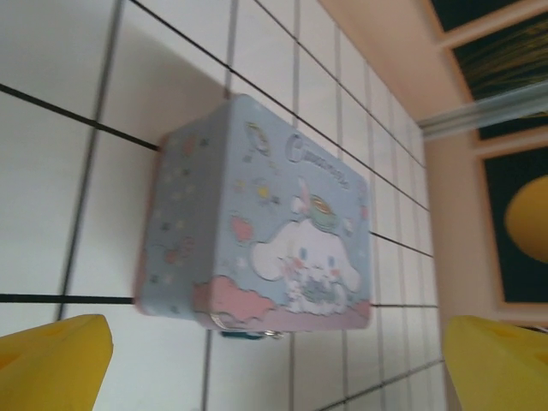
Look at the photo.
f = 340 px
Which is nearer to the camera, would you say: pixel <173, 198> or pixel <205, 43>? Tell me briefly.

Pixel <173, 198> is closest.

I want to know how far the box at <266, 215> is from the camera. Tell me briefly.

Maybe 7.6 in.

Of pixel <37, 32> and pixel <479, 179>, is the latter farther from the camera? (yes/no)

yes

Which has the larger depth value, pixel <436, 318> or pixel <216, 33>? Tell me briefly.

The farther one is pixel <436, 318>.

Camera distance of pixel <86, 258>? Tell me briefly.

About 7.3 in from the camera.

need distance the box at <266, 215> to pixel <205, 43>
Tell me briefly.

Somewhere around 6.9 in.

